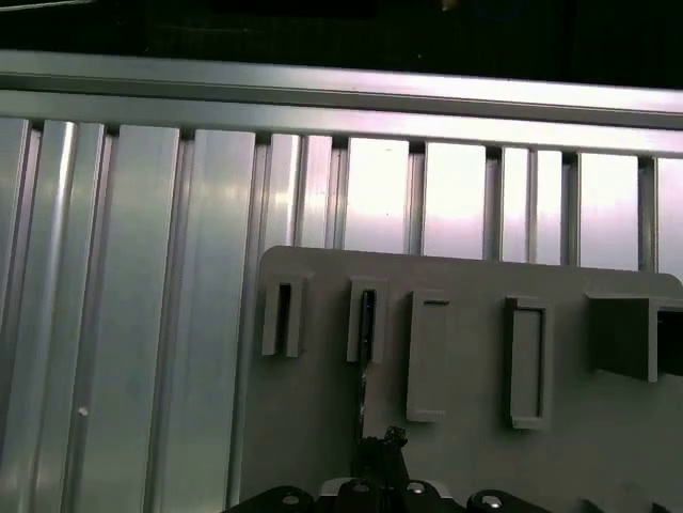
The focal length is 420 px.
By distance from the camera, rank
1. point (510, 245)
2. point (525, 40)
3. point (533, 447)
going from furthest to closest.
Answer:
point (525, 40), point (510, 245), point (533, 447)

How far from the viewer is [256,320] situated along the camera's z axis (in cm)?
19.3

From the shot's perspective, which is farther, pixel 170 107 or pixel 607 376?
pixel 170 107

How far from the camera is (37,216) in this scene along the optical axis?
207 mm

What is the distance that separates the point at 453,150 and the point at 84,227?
7.37 inches

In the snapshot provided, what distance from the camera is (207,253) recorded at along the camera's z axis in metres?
0.207

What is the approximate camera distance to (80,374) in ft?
0.667

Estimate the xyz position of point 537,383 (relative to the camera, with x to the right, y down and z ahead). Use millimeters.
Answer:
(83, 51, 178)

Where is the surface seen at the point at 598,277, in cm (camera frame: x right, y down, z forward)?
(11.8, 0.7, 19.2)

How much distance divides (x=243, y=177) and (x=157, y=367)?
101 millimetres

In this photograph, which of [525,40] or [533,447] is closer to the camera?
[533,447]

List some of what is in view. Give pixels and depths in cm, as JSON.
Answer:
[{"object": "block", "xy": [321, 429], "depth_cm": 18.8}]

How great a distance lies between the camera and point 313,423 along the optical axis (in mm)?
188

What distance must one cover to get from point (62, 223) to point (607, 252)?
0.895 feet

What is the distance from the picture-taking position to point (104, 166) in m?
0.209

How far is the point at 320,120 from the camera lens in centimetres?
21.3

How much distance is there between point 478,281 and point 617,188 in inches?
3.66

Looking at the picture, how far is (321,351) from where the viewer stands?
0.192 metres
